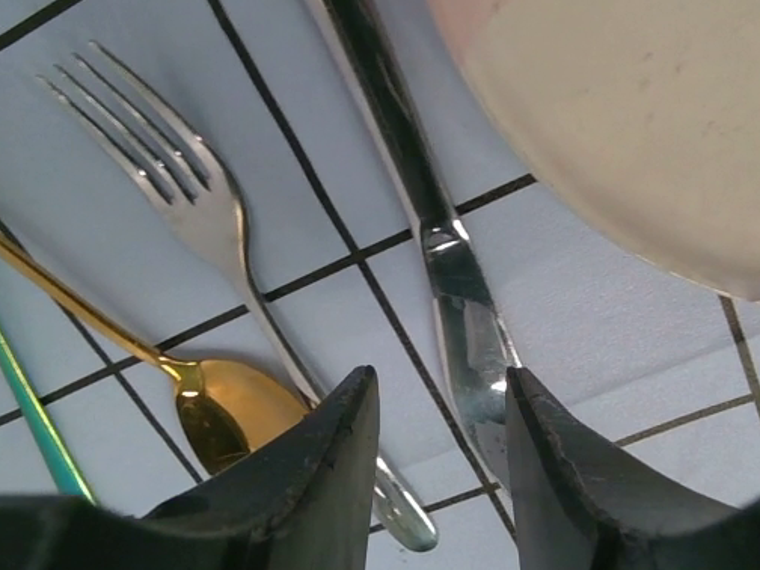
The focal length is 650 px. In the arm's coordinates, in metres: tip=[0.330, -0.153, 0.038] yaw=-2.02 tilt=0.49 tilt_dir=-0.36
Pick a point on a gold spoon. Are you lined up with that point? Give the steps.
Gold spoon: pixel (239, 407)
Where the gripper would land: (447, 330)
Error right in the picture ≈ -0.056 m
Error up in the picture ≈ -0.019 m
Picture right, in the arm's axes = (cos(yaw), sin(yaw)) = (cos(-2.02), sin(-2.02)) = (-0.434, -0.901)
Picture up, in the arm's axes = (-sin(yaw), cos(yaw)) = (0.901, -0.434)
Move = error right × picture right + error up × picture up = -0.056 × (-0.434, -0.901) + (-0.019) × (0.901, -0.434) = (0.007, 0.059) m
Goal = tip + move = (0.330, -0.153) + (0.007, 0.059) = (0.337, -0.094) m
Distance to move = √(0.007² + 0.059²) = 0.059 m
Lined up (within 0.02 m)? 0.059 ≥ 0.02, so no
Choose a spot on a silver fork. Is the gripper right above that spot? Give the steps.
Silver fork: pixel (150, 142)
Where the gripper would land: (447, 330)
Error right in the picture ≈ -0.072 m
Error up in the picture ≈ 0.051 m
Picture right, in the arm's axes = (cos(yaw), sin(yaw)) = (cos(-2.02), sin(-2.02)) = (-0.434, -0.901)
Picture up, in the arm's axes = (-sin(yaw), cos(yaw)) = (0.901, -0.434)
Move = error right × picture right + error up × picture up = -0.072 × (-0.434, -0.901) + 0.051 × (0.901, -0.434) = (0.077, 0.043) m
Goal = tip + move = (0.330, -0.153) + (0.077, 0.043) = (0.407, -0.110) m
Distance to move = √(0.077² + 0.043²) = 0.088 m
Lined up (within 0.02 m)? 0.088 ≥ 0.02, so no
